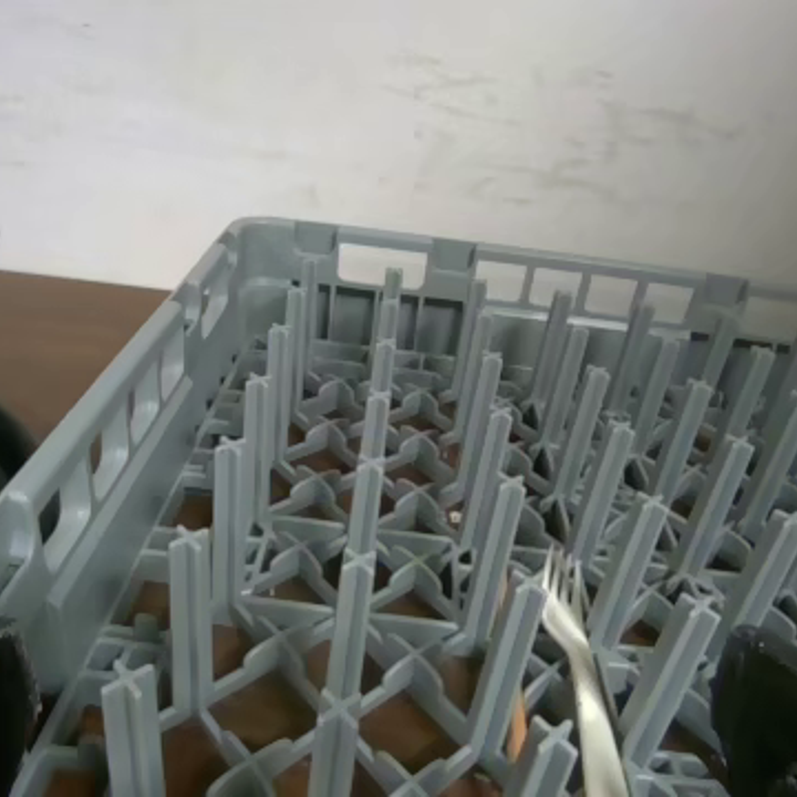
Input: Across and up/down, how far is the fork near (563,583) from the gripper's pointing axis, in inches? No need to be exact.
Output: You'd move 3 inches right and 6 inches down.
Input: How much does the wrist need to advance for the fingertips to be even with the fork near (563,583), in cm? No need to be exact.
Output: 19 centimetres more.
